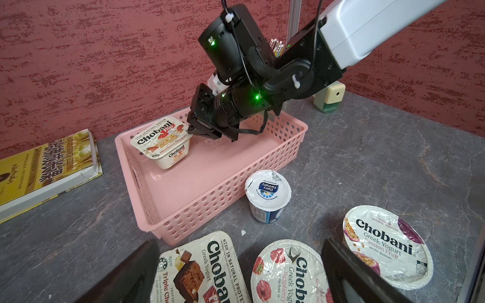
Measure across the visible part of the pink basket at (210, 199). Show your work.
Actual size: about 33.7 cm
Edge pixels: (128, 193), (301, 142)
Size in pixels = sqrt((301 - 128)^2 + (193 - 142)^2) = 180 px
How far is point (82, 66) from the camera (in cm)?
42.7
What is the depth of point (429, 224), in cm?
28.3
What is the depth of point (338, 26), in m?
0.163
